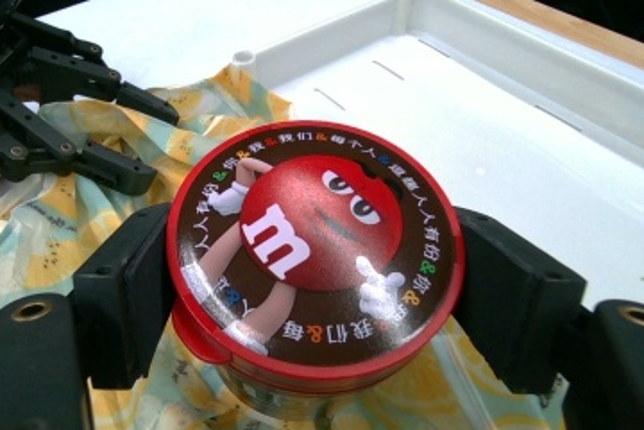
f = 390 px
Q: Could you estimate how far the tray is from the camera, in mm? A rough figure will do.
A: The camera sees the tray at a depth of 290 millimeters.
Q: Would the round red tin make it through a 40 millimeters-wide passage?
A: no
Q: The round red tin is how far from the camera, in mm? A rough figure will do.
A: The distance between the camera and the round red tin comes out to 85 millimeters.
